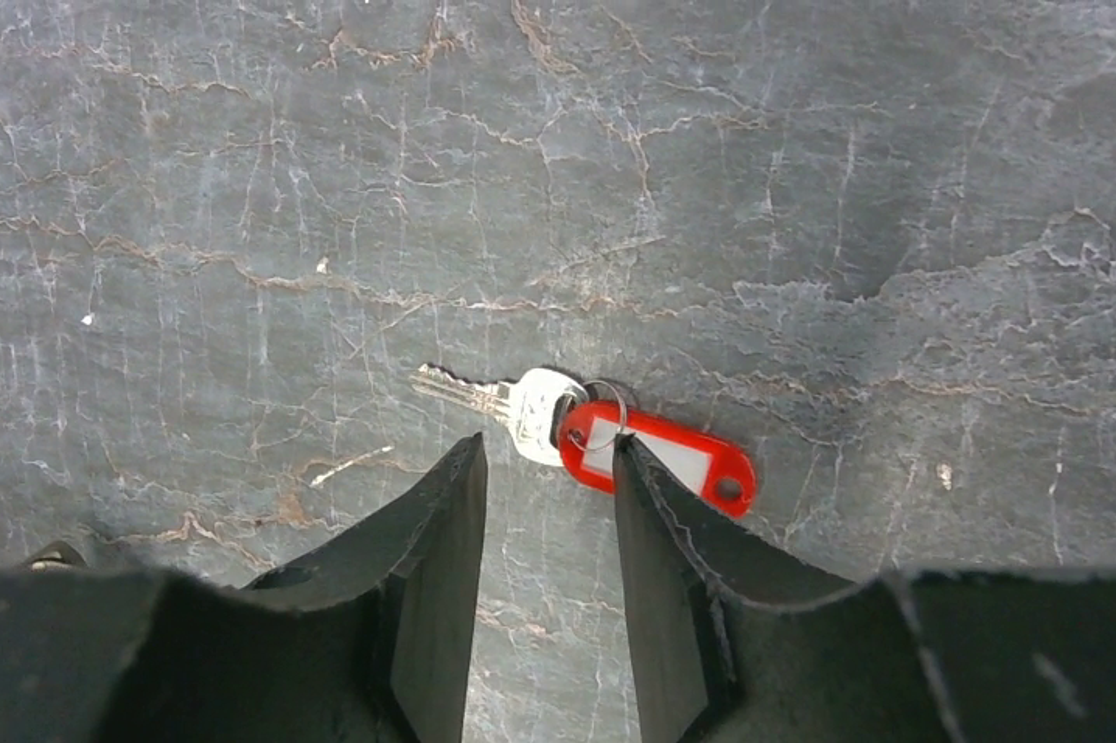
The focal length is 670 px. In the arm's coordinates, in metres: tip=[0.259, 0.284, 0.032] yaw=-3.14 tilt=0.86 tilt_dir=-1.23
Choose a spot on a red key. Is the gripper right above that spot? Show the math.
Red key: at (707, 462)
Spot straight below the gripper: (579, 435)
Offset right in the image ≈ 0.032 m
Offset up in the image ≈ -0.004 m
Image right, in the arm's axes = (cos(yaw), sin(yaw)) = (cos(-3.14), sin(-3.14)) = (-1.000, -0.002)
Image up, in the arm's axes = (-sin(yaw), cos(yaw)) = (0.002, -1.000)
Move = offset right · image right + offset up · image up = 0.032 · (-1.000, -0.002) + (-0.004) · (0.002, -1.000) = (-0.032, 0.004) m
Goal = tip + move = (0.259, 0.284) + (-0.032, 0.004) = (0.227, 0.288) m
Length of the move = √((-0.032)² + 0.004²) = 0.032 m
Lined up (within 0.02 m)? 0.032 ≥ 0.02, so no
